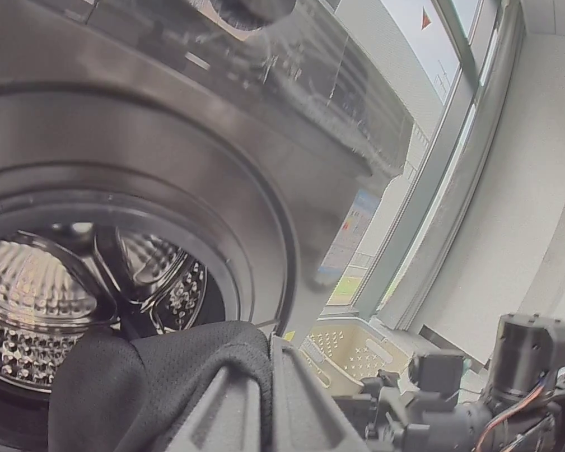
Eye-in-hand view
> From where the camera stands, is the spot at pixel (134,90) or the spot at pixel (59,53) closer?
spot at pixel (59,53)
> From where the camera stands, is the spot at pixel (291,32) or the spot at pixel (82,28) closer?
spot at pixel (82,28)
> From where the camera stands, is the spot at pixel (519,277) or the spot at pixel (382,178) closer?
spot at pixel (382,178)
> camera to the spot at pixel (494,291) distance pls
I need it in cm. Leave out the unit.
194.1
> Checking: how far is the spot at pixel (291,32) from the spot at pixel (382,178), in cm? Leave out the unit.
22.7
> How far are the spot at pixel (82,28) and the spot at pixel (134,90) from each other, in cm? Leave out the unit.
4.8
